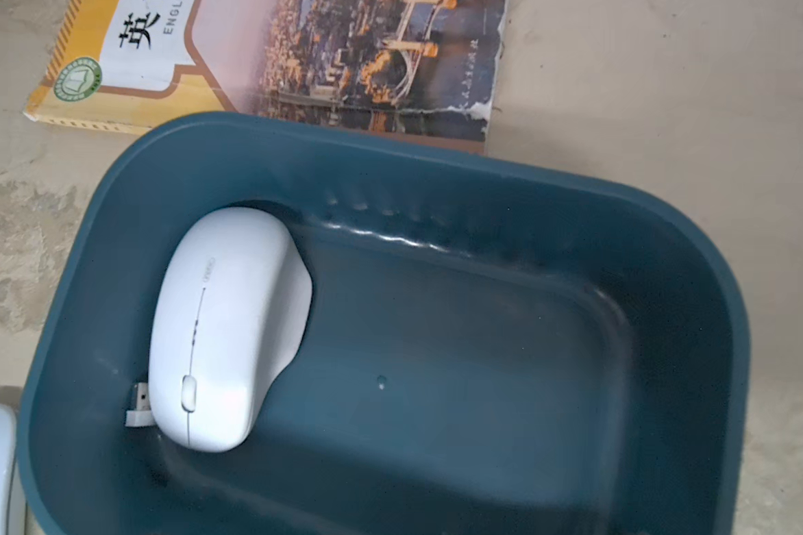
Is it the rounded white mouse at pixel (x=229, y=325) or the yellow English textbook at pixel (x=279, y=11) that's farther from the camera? yellow English textbook
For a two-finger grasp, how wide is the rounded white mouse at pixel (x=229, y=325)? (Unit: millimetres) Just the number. 67
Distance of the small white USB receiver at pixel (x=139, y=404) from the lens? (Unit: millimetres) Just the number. 221
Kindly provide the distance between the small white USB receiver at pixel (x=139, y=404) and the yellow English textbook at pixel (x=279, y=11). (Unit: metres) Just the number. 0.209
